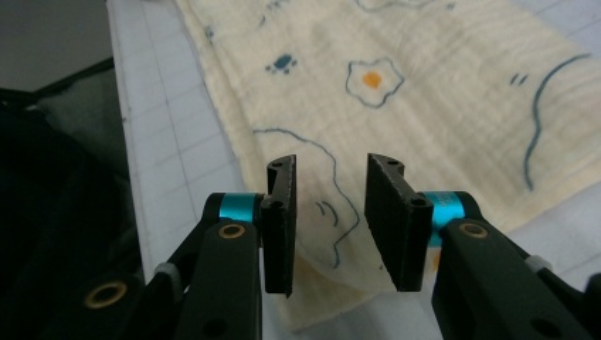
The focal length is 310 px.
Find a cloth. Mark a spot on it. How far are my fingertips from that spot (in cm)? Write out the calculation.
Where the fingertips would meet: pixel (324, 187), depth ≈ 11.2 cm
Cloth: pixel (442, 85), depth ≈ 13.9 cm
Forward = object depth - fingertip depth = 13.9 - 11.2 = 2.7 cm
Right of the fingertips ≈ 5.6 cm
Down from the fingertips ≈ -4.5 cm
Total distance = √(forward² + right² + down²) = √(2.7² + 5.6² + (-4.5)²) = 7.7 cm
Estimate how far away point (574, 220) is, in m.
0.10
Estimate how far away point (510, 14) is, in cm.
15.1
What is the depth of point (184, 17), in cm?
21.0
